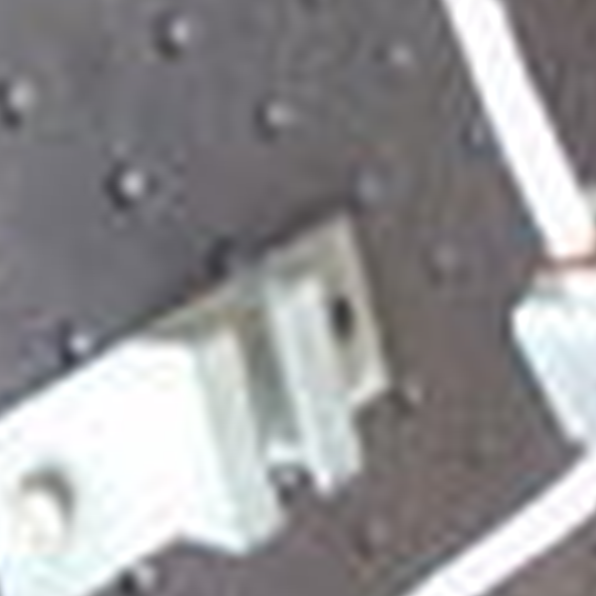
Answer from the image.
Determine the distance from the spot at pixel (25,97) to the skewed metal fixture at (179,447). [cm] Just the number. 5.3
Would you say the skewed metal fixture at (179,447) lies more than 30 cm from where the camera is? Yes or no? no
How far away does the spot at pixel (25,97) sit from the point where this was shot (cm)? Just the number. 18.8
